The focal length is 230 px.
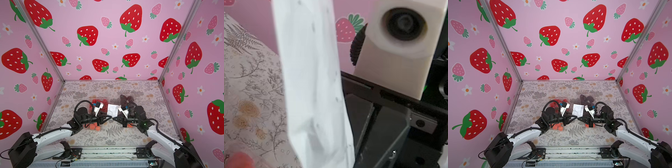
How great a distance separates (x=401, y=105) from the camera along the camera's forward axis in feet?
0.473

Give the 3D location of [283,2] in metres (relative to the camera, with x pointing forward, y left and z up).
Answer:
(0.051, 0.012, 0.016)

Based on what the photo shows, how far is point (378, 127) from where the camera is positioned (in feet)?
0.447

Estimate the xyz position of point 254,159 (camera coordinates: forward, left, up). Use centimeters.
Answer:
(35.4, 12.7, -11.0)

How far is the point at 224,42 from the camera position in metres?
0.525

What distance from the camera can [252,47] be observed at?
0.581 metres

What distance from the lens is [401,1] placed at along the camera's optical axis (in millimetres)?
115

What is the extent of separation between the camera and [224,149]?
0.334 m

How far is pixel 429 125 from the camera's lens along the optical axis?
0.504 ft

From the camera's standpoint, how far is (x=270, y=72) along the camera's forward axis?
21.61 inches
